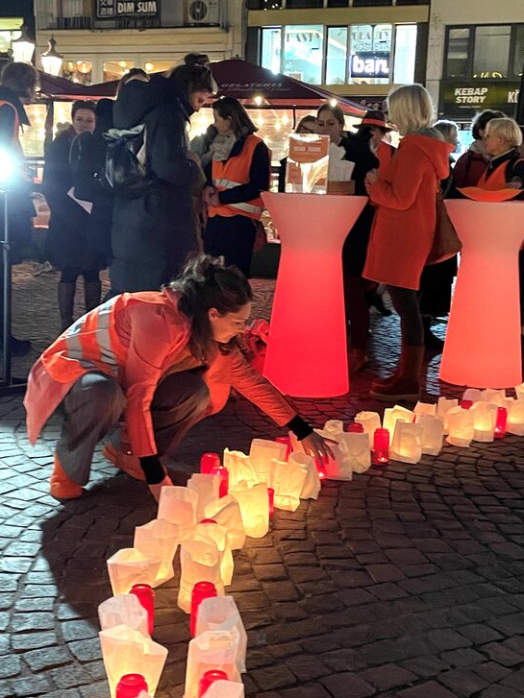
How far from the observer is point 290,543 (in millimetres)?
3523

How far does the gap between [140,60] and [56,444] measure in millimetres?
25720

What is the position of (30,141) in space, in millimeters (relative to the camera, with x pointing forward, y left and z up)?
(15622, 4049, 3629)

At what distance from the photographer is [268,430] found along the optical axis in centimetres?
508

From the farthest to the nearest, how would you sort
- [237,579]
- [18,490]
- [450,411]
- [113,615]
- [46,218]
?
[46,218]
[450,411]
[18,490]
[237,579]
[113,615]

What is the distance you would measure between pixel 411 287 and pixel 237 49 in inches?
924

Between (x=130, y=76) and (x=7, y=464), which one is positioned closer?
(x=7, y=464)

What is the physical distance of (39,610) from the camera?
291cm

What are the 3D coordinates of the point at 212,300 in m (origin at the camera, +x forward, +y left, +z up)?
(3.49, 0.20, 0.19)

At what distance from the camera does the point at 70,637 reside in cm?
275

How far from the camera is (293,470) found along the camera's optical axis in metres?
3.87

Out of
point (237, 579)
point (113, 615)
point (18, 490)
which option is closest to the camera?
point (113, 615)

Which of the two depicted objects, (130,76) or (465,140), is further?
(465,140)

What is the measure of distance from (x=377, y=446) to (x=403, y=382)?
121cm

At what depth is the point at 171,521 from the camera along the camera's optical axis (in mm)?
3237

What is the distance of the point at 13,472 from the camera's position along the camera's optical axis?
13.8ft

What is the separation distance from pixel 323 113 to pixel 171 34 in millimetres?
22829

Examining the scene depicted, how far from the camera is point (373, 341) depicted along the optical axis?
789cm

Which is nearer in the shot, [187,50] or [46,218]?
[46,218]

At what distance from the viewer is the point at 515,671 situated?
266cm

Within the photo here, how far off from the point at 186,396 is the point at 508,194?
2.94 m

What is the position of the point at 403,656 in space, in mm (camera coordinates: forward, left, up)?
(2713, -433, -942)

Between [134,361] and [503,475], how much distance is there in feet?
6.62
